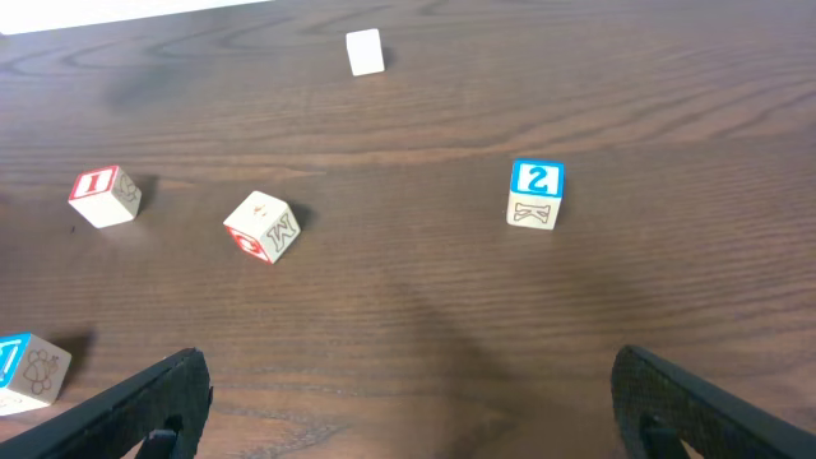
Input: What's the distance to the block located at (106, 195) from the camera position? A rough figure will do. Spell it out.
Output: twenty-nine centimetres
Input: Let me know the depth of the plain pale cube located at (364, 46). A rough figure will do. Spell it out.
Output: thirty-nine centimetres
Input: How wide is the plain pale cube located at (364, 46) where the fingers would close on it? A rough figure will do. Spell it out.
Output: three centimetres
